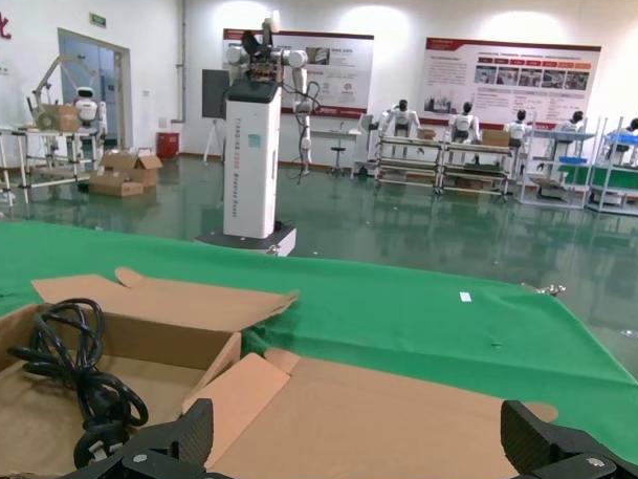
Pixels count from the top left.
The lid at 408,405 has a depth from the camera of 16 inches.
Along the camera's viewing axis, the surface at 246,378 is 15 inches out.
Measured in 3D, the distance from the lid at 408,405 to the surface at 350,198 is 197 inches.
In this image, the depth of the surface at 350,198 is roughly 210 inches.
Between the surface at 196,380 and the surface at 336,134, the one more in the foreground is the surface at 196,380.
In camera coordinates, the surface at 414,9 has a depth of 243 inches.
